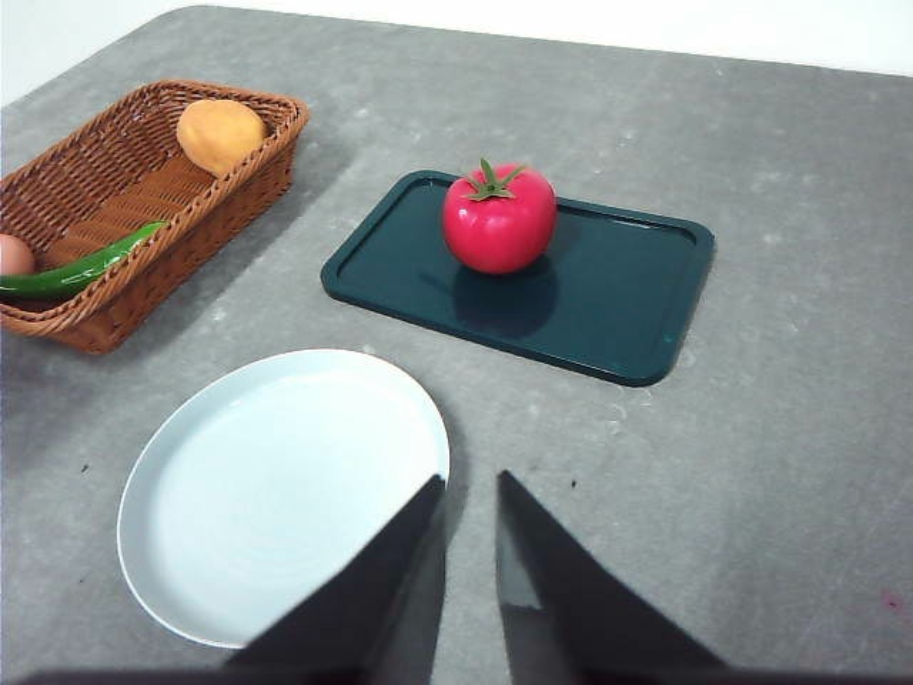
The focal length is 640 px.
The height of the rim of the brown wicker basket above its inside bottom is 51 mm.
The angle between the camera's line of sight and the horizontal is 48°.
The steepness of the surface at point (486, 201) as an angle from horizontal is 13°.
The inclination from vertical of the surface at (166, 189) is 81°.
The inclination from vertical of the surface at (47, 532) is 90°.
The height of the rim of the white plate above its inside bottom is 14 mm.
